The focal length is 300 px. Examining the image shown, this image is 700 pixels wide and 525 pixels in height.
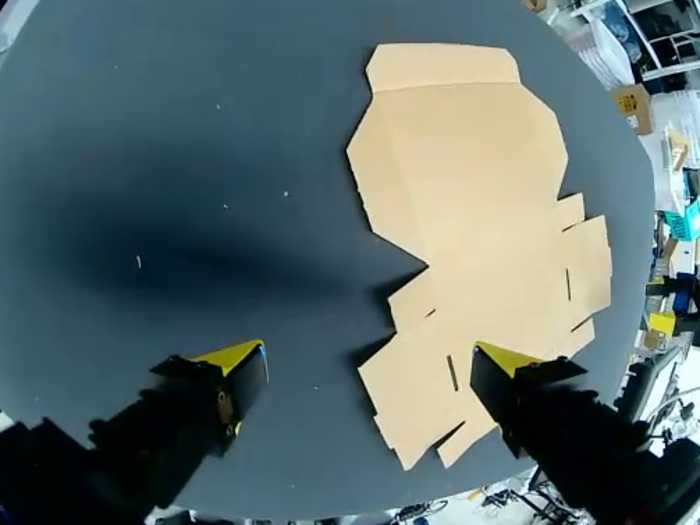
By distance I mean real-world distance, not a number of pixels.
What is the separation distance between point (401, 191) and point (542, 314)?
0.712 feet

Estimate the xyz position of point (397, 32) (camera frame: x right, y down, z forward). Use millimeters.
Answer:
(37, -195, 192)

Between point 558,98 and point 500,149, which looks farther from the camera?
point 558,98

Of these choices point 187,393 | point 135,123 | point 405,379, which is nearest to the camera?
point 187,393

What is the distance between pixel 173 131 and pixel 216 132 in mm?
32

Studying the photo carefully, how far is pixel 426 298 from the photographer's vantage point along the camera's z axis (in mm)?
220

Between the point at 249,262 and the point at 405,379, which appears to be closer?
the point at 249,262

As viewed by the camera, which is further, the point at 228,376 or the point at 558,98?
the point at 558,98

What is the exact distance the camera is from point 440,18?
0.201m

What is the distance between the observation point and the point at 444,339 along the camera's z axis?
23.2 cm

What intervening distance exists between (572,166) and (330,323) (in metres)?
0.333

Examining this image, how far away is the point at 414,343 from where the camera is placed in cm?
22.1

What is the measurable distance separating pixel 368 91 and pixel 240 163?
10.7 centimetres

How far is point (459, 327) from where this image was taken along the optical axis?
0.776ft

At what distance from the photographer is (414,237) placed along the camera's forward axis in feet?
0.699

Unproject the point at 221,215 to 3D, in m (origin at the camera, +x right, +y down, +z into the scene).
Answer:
(-0.083, -0.029, 0.175)

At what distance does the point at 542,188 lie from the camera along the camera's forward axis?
0.252 m

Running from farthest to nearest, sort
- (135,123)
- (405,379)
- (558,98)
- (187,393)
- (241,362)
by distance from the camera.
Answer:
(558,98) → (405,379) → (135,123) → (241,362) → (187,393)

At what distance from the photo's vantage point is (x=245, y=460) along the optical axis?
0.194 meters

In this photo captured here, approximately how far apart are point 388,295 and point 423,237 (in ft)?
0.167

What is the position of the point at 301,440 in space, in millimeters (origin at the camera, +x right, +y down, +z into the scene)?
(-42, 146, 206)

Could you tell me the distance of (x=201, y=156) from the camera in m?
0.166

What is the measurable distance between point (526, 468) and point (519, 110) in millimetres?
519
